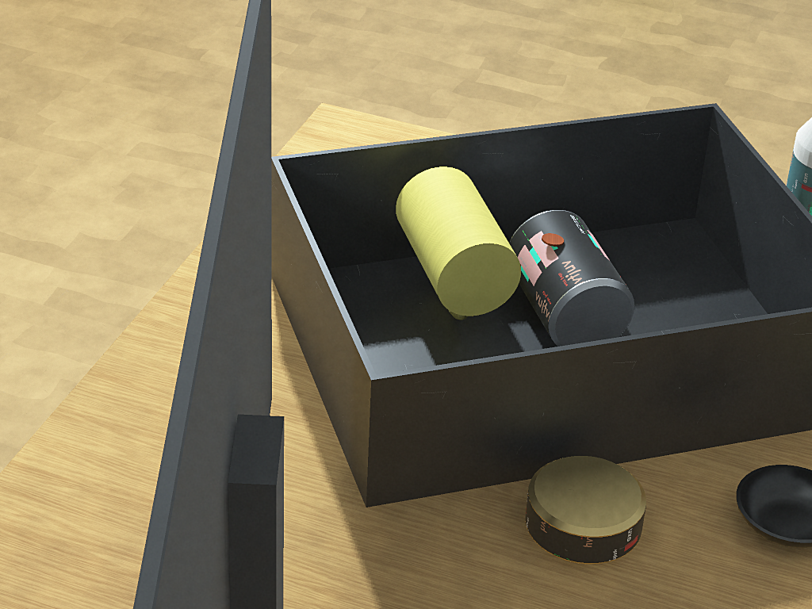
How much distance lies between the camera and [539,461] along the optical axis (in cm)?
136.0

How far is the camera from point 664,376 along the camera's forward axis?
134.6 centimetres

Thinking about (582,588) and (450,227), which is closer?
(582,588)

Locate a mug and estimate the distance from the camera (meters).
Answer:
(457, 242), 1.430 meters

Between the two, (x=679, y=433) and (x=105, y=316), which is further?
(x=105, y=316)

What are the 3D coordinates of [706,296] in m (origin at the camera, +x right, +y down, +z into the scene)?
(0.258, -0.007, 1.562)

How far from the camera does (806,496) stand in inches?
53.38

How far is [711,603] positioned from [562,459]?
0.494ft

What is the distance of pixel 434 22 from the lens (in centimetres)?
345.6

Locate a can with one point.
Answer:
[585, 510]

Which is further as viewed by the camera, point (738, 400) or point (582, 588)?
point (738, 400)

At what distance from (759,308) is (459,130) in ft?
5.36

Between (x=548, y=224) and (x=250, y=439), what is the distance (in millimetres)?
598

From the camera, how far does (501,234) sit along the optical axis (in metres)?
1.45

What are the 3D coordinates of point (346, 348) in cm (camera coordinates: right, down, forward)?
(-4.3, 3.2, 132.3)

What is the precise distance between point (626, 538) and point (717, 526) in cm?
8.6

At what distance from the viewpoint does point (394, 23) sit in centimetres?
344.7

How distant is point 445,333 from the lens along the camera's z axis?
59.21 inches

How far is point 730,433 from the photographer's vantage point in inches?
55.24
